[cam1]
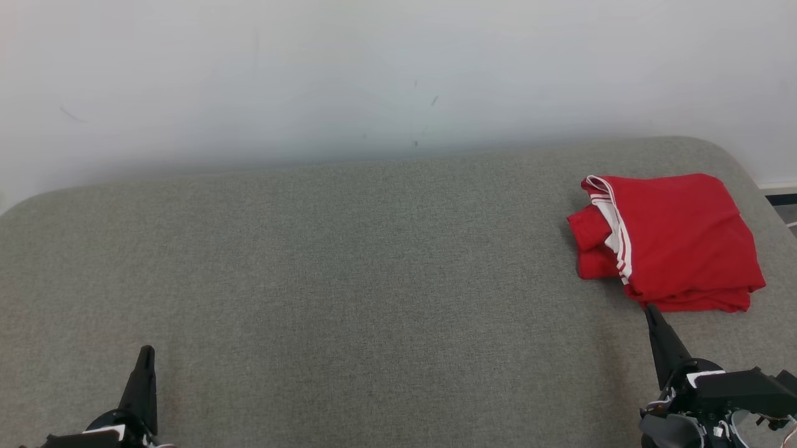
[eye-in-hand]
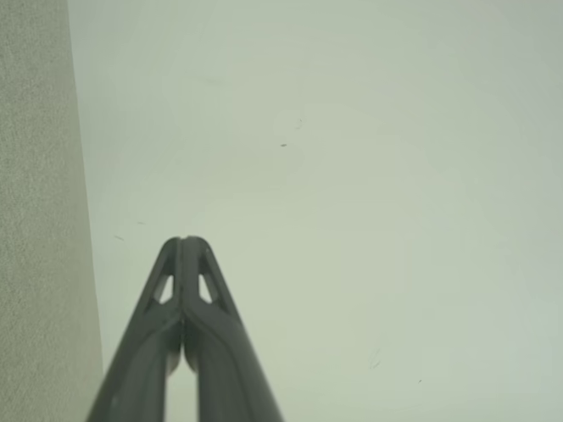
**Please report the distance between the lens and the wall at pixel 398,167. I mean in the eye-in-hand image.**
622 millimetres.

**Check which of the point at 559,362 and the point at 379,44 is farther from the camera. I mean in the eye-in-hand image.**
The point at 559,362.

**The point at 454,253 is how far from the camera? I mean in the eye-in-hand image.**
704 millimetres.

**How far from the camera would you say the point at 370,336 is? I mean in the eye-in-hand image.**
772 millimetres.

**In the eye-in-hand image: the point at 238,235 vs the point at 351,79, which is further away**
The point at 238,235.

